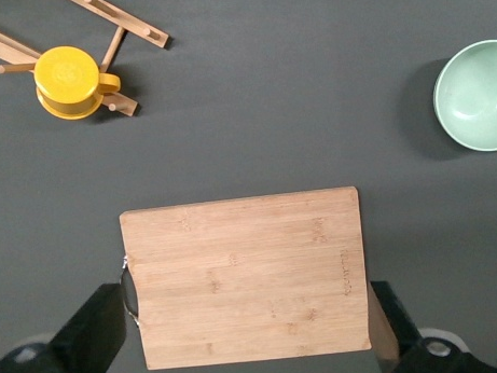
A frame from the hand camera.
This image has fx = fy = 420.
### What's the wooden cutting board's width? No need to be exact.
Just about 324 millimeters.

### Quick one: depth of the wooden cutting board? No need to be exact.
Maybe 586 millimeters.

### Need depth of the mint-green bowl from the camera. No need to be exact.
It's roughly 547 millimeters from the lens.

